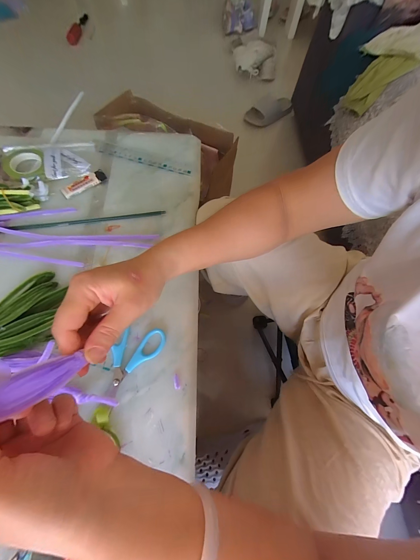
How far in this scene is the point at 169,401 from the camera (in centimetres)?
28.6

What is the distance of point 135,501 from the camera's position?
0.514 feet

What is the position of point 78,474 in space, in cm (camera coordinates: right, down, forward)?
(-8.5, 12.6, 14.6)

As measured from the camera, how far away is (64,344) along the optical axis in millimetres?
177

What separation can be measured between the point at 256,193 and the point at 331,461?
0.376 m

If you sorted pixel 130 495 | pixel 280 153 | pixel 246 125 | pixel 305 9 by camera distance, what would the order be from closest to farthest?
pixel 130 495
pixel 246 125
pixel 280 153
pixel 305 9

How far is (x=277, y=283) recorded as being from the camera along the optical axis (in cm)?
41.7

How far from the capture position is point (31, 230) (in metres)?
0.358

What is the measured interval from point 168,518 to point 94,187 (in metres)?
0.444

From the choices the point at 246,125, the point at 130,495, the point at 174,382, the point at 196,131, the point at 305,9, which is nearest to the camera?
the point at 130,495

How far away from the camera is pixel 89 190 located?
39.4 centimetres

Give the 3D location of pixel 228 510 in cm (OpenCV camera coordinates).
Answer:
(1.6, 19.2, 18.8)

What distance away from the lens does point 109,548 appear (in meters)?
0.132

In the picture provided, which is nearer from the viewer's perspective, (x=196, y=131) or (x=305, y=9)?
(x=196, y=131)

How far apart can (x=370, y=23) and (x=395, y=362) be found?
107.4cm

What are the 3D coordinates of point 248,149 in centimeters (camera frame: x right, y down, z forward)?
(20.2, -69.1, 119.8)

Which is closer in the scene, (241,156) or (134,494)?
(134,494)

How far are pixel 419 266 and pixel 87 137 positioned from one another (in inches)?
21.92

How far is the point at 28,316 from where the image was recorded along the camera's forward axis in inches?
11.87

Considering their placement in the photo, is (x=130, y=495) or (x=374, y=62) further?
(x=374, y=62)

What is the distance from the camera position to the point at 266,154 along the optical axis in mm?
1277

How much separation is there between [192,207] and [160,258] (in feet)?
0.698

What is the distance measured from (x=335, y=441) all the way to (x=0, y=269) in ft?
1.812
